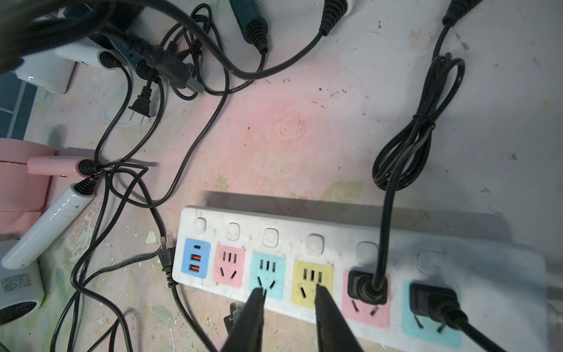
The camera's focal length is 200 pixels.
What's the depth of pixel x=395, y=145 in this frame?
Around 175 mm.
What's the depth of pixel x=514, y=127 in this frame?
Around 158 mm.
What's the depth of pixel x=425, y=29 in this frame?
Around 192 mm.
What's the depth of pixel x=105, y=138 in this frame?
Around 346 mm.
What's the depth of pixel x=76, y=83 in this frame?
Around 412 mm.
